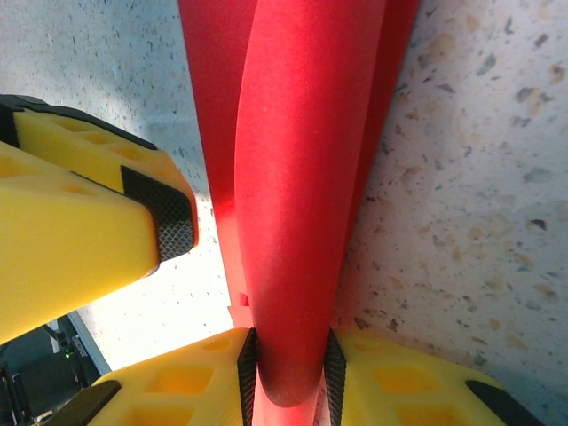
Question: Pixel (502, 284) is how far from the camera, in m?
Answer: About 0.065 m from the camera.

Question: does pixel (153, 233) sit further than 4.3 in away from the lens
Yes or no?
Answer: No.

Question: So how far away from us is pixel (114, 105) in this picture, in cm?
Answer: Pixel (114, 105) sits about 18.5 cm away.

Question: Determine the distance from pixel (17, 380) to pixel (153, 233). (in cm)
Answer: Roughly 47.1 cm in a straight line.

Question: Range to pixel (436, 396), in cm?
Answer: The camera is 5.7 cm from pixel (436, 396).

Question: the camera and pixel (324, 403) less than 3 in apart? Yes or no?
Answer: No.

